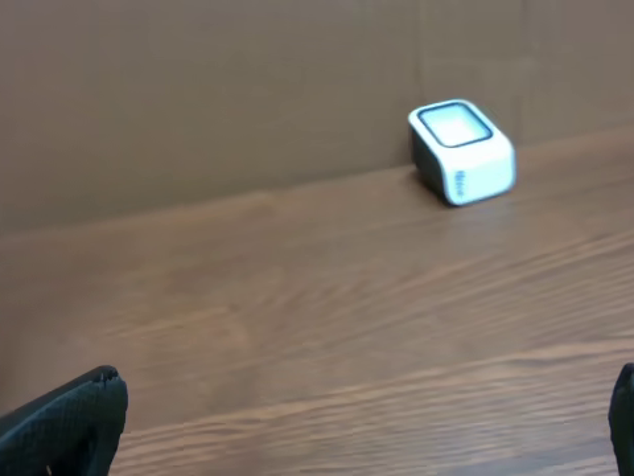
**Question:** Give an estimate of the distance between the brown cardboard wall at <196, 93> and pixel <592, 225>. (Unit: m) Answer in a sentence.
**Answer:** The distance is about 0.502 m.

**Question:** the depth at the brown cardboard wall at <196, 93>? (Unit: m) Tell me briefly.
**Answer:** Depth: 0.582 m.

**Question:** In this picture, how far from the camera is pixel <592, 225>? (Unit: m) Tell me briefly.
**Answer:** 0.409 m or so.

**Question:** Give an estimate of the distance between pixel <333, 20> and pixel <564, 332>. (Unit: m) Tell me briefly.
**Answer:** Around 0.442 m, point to point.

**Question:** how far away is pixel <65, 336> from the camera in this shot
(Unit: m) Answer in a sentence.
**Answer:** The camera is 0.417 m from pixel <65, 336>.

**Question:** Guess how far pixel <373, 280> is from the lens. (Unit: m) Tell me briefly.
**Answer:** Somewhere near 0.399 m.

